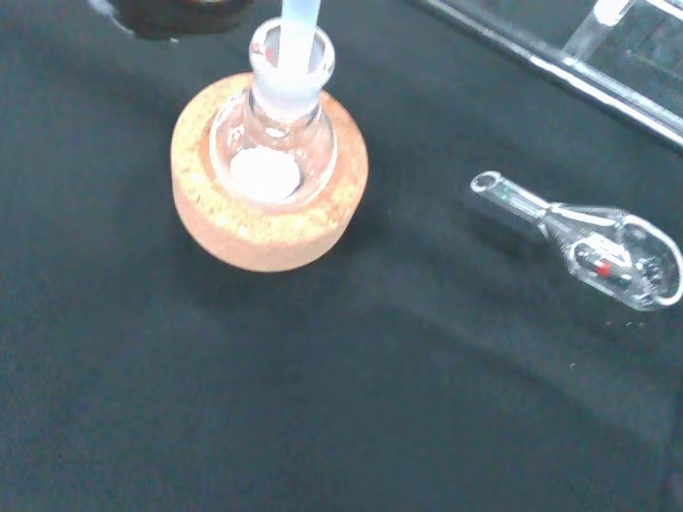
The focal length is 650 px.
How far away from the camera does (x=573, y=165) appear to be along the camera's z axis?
33.2 cm

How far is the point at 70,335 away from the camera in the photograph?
0.801 ft

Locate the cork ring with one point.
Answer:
[266, 217]

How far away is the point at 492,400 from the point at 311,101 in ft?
0.471

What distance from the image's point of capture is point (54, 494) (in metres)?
0.224

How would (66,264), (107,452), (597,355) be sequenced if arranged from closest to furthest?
(107,452) → (66,264) → (597,355)

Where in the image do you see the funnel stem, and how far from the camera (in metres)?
[300, 26], 0.209 metres

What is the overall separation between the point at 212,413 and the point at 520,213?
0.165 metres

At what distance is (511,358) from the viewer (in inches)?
11.13

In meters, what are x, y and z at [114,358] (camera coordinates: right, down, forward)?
(-0.086, 0.038, 0.245)

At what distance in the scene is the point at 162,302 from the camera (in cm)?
25.7

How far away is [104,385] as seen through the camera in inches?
9.46

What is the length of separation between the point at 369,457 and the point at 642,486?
11.8cm

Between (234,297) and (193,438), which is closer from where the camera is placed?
(193,438)

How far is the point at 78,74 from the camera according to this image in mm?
286

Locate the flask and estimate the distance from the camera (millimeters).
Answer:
(275, 149), 247 millimeters

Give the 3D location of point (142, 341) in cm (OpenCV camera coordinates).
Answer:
(-7.7, 3.2, 24.9)

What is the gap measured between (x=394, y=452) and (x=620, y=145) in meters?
0.204

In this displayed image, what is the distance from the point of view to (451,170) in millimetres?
313

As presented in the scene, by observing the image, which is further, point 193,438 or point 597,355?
point 597,355
